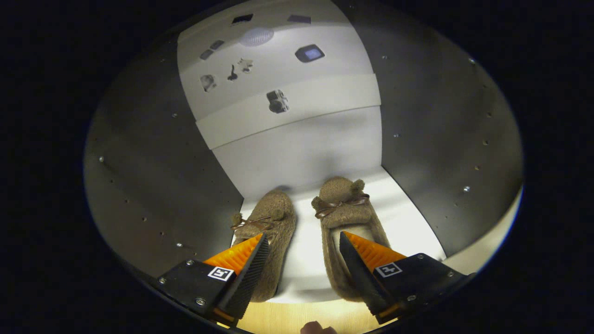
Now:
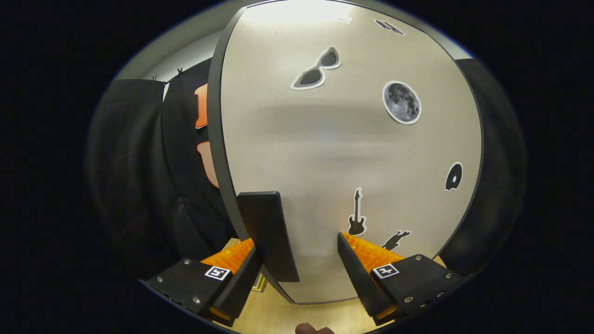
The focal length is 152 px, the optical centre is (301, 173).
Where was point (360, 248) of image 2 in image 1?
moved
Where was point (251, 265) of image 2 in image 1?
on the gripper
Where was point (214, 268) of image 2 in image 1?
on the gripper
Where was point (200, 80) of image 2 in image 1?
out of view
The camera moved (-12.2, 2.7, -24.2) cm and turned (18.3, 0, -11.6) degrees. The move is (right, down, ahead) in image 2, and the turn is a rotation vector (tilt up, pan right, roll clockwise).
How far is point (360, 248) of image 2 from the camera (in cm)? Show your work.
In image 1: it moved, so can't triangulate
Depth ≈ 10.4 cm
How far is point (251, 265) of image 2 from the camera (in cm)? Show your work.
In image 1: it moves with the camera, so can't triangulate
Depth ≈ 9.3 cm
